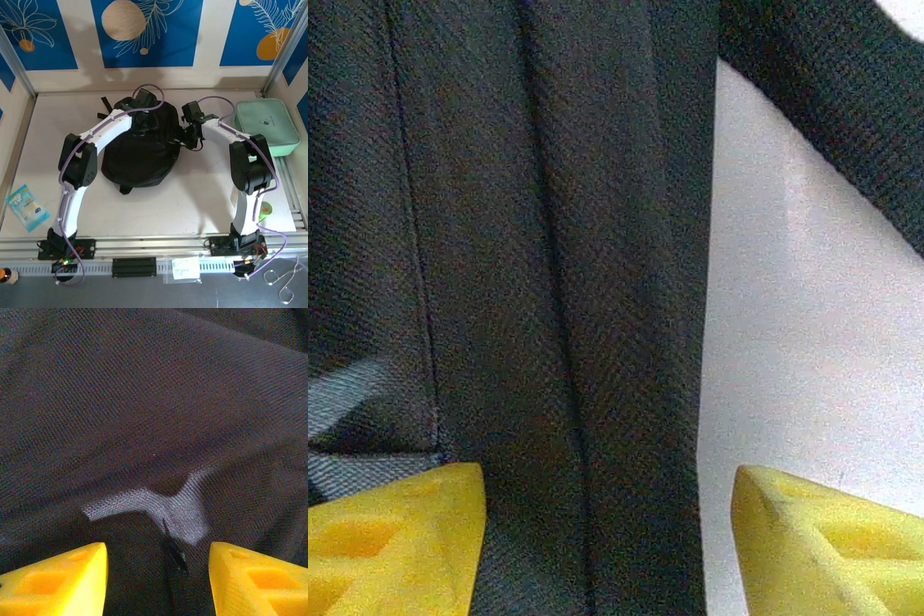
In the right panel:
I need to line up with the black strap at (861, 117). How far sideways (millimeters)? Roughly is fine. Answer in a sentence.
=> The lateral offset of the black strap at (861, 117) from the gripper fingertips is 49 millimeters to the right.
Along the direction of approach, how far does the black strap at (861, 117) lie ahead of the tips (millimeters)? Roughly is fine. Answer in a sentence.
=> Counting only the direction the gripper points, the black strap at (861, 117) is ahead of the jaw tips by 36 millimeters.
